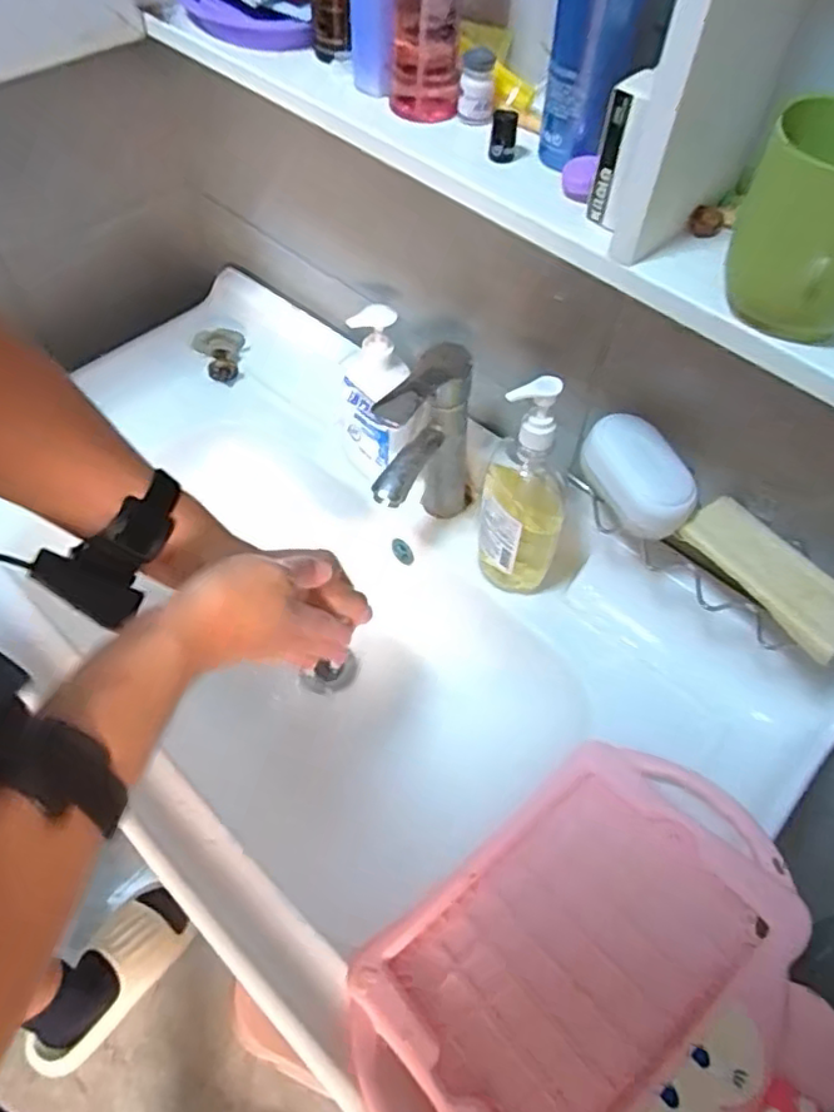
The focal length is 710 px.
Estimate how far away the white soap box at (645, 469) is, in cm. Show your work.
Endpoints: (596, 422), (678, 529)
Physical size ≈ 10.2 cm
Apparent size = √((678 − 596)² + (529 − 422)²) = 135 px
Distance = focal length × physical size / apparent size = 710 × 10.2 / 135 = 53.6 cm
